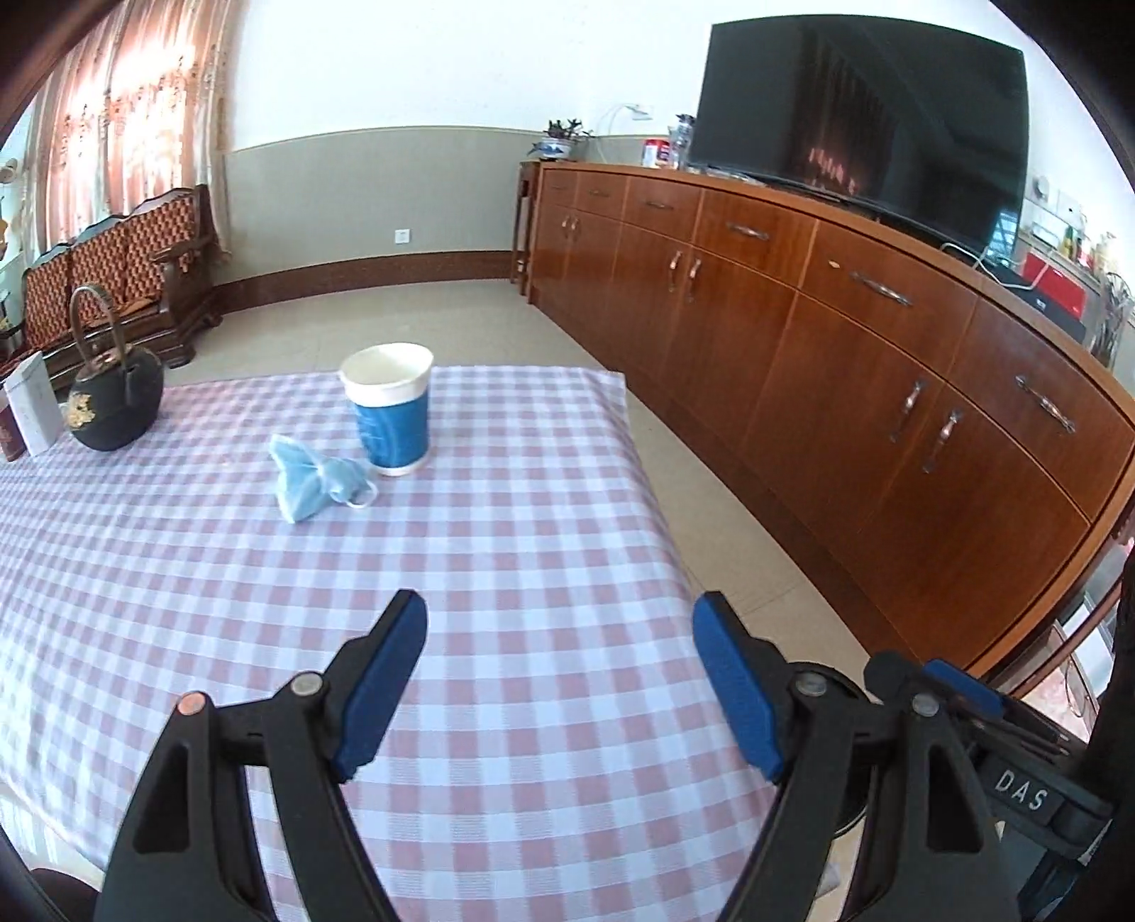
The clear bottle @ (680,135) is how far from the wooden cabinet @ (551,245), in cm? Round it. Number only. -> 79
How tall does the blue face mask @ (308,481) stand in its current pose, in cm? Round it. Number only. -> 5
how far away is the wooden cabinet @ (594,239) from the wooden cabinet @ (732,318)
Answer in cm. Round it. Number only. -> 77
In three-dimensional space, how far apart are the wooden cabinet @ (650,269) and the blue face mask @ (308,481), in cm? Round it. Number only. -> 125
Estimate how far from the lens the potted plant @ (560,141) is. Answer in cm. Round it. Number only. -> 181
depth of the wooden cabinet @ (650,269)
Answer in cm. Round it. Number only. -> 121
